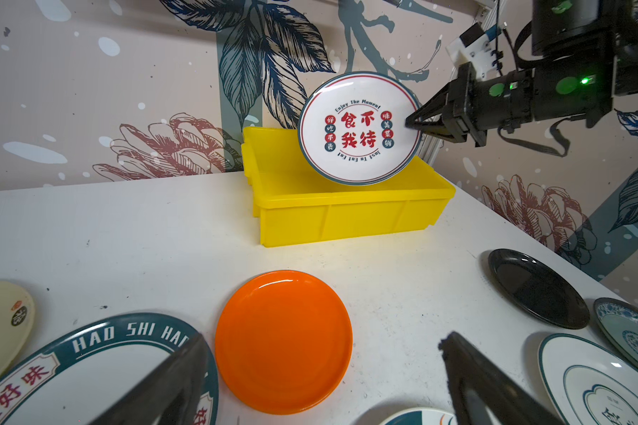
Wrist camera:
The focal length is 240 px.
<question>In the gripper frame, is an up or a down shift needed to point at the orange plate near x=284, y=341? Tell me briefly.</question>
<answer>Move down.</answer>
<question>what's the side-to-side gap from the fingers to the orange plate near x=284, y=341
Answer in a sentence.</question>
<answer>The arm's lateral step to align the jaws with the orange plate near x=284, y=341 is 4.5 cm to the left.</answer>
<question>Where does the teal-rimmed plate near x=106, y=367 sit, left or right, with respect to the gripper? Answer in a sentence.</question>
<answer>Measured against the claw, the teal-rimmed plate near x=106, y=367 lies left.</answer>
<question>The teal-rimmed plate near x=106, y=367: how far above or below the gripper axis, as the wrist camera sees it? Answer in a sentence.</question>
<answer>On the wrist cam picture, the teal-rimmed plate near x=106, y=367 is away from where the fingers aim, vertically, by 13.8 cm down.</answer>
